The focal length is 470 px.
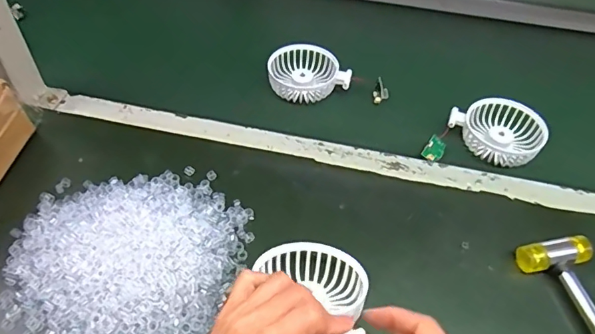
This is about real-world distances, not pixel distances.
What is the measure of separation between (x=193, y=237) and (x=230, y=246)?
0.114 feet

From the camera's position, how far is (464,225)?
45.6 cm

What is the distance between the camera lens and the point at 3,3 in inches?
19.58

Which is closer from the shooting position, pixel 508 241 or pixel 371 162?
pixel 508 241

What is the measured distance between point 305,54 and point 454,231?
1.011 feet

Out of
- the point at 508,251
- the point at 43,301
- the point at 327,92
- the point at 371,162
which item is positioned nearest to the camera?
the point at 43,301

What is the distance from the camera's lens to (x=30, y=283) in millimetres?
394

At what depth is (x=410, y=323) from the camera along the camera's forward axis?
0.32 meters

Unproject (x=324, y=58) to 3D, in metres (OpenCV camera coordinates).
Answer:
(0.036, -0.144, 0.627)

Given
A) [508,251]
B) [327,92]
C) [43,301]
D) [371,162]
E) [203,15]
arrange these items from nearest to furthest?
1. [43,301]
2. [508,251]
3. [371,162]
4. [327,92]
5. [203,15]

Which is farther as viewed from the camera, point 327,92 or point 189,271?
point 327,92

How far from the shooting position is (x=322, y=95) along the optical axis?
23.56 inches

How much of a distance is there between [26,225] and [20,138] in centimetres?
10.5

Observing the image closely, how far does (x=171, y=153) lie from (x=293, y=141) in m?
0.13

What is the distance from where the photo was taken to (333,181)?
48.6 centimetres

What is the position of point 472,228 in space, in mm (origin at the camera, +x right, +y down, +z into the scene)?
(168, 59, 454)

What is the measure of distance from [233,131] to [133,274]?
0.21 metres

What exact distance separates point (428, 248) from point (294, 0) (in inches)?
23.70

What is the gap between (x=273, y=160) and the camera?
19.79 inches

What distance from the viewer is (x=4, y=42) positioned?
19.91 inches

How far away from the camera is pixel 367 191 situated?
479 mm

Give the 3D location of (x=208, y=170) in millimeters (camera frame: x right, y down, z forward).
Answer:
(-91, 4, 484)
